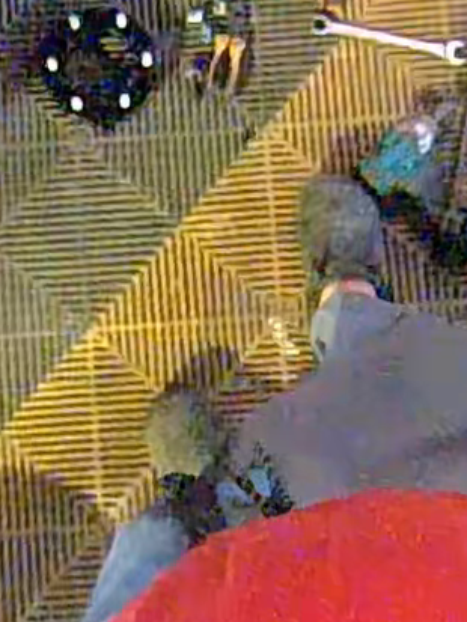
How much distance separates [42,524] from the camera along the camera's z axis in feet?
4.602

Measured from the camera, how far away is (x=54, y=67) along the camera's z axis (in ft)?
4.592

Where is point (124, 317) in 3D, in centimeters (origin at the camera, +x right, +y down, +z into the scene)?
(-16.0, 0.9, 142.7)

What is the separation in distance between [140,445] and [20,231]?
0.357 metres

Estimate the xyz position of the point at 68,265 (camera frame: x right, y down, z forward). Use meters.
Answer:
(-0.243, -0.066, 1.422)

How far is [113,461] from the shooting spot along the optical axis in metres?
1.407

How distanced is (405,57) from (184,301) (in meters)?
0.488

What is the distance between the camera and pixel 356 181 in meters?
1.429

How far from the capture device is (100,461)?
4.614ft

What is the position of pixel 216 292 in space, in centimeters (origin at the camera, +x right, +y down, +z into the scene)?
(-2.6, -2.7, 144.2)

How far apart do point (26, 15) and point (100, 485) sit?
2.284 feet

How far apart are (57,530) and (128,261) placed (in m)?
0.395

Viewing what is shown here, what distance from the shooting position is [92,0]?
1.431 metres

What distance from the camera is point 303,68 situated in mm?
1453

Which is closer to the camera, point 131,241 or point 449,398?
point 449,398

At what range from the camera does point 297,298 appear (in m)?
1.441

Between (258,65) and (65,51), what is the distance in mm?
291

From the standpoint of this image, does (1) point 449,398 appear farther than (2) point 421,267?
No

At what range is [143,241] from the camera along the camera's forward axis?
143.4 centimetres

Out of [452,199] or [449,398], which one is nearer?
[449,398]

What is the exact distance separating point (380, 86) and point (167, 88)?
314 mm
